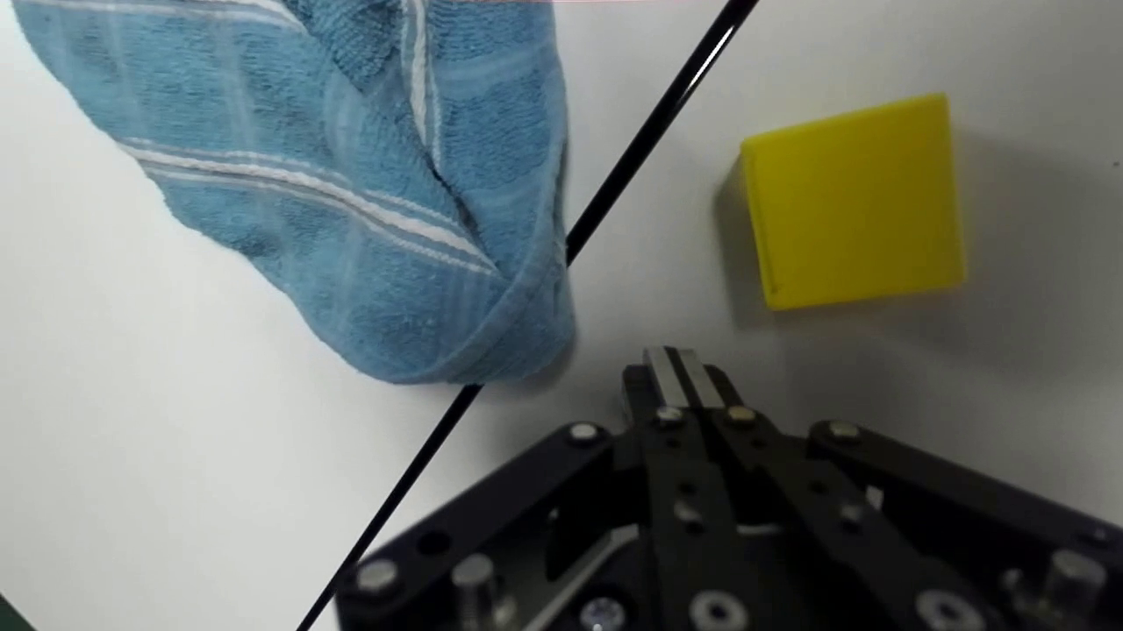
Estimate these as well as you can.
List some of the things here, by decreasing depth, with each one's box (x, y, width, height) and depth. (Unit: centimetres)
1. blue striped towel: [15, 0, 558, 383], 19.0 cm
2. yellow cube: [741, 95, 225, 214], 16.6 cm

